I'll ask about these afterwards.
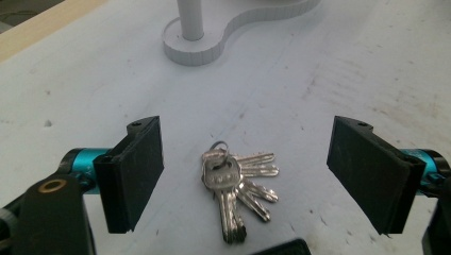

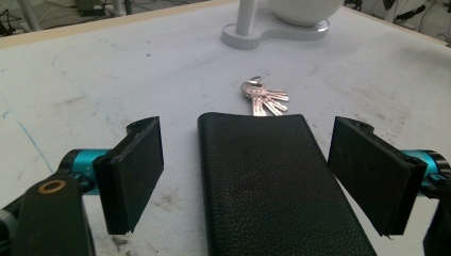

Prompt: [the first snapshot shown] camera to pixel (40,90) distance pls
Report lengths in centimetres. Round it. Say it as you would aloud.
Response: nineteen centimetres

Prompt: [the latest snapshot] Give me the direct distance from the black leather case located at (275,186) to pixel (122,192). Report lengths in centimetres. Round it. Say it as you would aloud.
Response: ten centimetres

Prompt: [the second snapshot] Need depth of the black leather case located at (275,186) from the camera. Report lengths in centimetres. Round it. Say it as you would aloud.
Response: fifteen centimetres

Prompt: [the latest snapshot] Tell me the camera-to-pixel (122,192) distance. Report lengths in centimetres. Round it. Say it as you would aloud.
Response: seven centimetres

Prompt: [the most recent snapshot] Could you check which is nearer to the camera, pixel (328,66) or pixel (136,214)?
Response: pixel (136,214)

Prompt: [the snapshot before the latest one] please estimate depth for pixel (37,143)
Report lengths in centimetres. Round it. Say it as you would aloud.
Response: seventeen centimetres

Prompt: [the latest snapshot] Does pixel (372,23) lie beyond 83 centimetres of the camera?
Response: no

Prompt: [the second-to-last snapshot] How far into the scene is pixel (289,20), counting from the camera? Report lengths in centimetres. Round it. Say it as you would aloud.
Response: twenty-six centimetres

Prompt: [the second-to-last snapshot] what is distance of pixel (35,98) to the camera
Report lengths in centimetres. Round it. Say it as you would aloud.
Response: nineteen centimetres

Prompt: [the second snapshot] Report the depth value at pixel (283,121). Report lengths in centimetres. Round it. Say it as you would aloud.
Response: twenty centimetres

